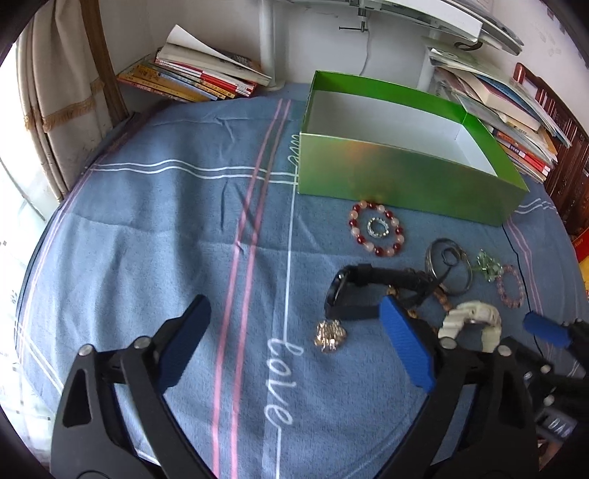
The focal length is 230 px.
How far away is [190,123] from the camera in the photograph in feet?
1.044

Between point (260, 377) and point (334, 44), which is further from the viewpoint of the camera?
point (334, 44)

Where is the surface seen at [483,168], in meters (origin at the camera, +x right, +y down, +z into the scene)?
(0.286, -0.099, 0.241)

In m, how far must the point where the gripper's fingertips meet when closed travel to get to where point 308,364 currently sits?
0.059

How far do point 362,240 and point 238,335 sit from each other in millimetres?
130

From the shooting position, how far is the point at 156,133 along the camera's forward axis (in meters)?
0.311

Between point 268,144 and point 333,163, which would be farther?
point 268,144

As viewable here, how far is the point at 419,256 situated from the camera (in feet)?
0.619

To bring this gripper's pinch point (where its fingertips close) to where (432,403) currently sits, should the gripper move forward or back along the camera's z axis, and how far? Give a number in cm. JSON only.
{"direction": "back", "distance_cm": 9.0}

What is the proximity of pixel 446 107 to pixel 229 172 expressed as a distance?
1.174 ft

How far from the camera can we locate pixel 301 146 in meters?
0.177

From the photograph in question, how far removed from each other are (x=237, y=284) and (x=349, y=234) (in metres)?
0.108

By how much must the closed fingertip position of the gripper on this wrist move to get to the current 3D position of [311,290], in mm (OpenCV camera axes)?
(13, 9, 42)

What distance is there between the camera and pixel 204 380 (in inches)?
5.05

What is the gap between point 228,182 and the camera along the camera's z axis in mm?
237

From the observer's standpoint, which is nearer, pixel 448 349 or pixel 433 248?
pixel 448 349

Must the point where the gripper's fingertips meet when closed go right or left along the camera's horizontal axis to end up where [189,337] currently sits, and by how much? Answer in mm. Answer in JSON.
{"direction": "left", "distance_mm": 44}

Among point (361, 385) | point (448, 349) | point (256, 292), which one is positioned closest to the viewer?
point (448, 349)

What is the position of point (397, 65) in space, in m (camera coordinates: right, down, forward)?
(0.244, -0.399, 0.385)

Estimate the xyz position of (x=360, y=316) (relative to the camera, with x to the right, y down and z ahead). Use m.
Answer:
(0.045, 0.057, 0.143)

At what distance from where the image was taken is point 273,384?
5.15 inches

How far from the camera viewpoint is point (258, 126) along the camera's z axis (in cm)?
30.4

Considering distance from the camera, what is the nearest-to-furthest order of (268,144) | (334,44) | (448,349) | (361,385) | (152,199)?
1. (448,349)
2. (361,385)
3. (152,199)
4. (268,144)
5. (334,44)

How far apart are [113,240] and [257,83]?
1.158 feet

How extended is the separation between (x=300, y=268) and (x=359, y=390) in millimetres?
108

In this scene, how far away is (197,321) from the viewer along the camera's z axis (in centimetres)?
8.9

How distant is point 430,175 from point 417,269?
0.284ft
